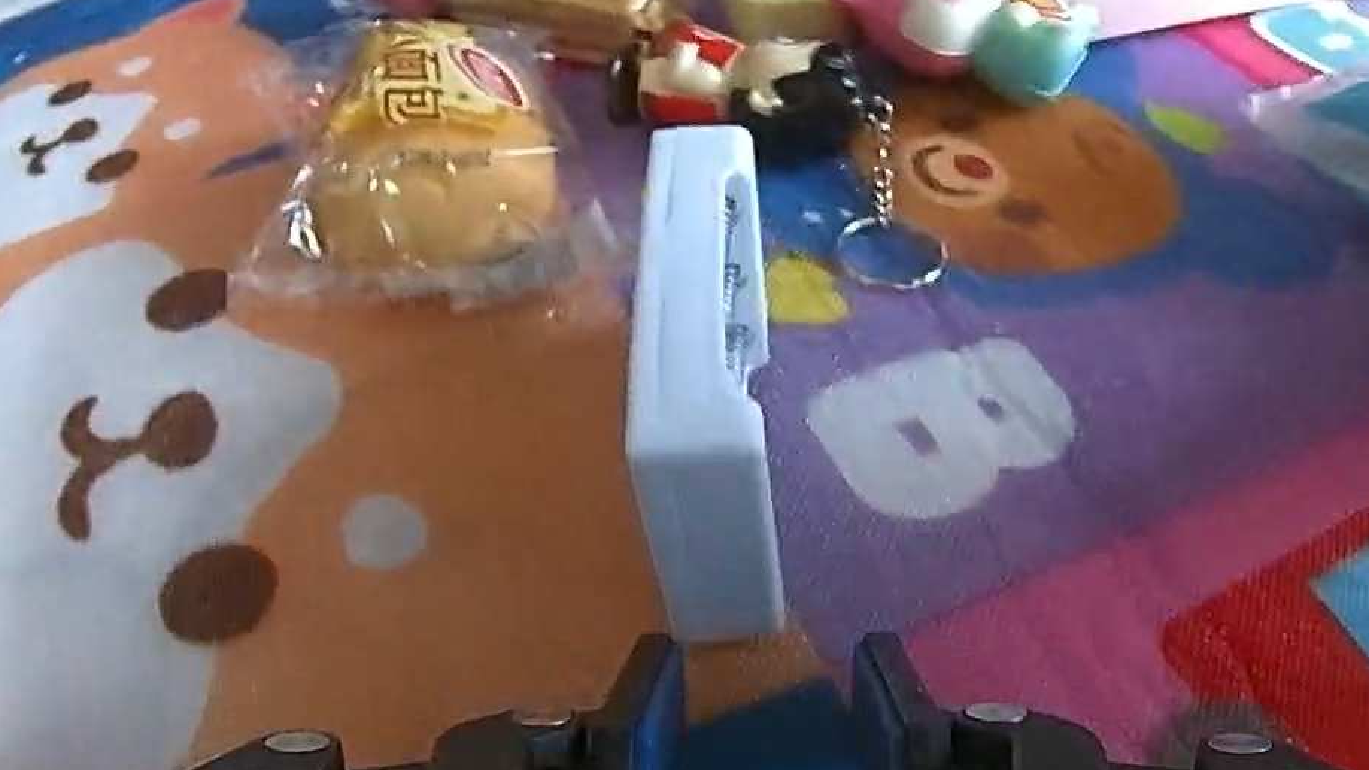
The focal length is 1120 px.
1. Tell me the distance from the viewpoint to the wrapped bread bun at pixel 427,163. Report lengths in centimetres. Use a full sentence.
Along the camera's viewing axis, the wrapped bread bun at pixel 427,163 is 21.6 cm out.
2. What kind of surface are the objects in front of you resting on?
A colorful cartoon-print cloth or mat
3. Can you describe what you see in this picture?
A white plastic box-shaped object stands in front of my open gripper on a colorful cartoon-patterned covering, with a bun in clear packaging, a metal key ring on a chain and some small colorful figures behind it.
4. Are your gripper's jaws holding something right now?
No, they're empty.
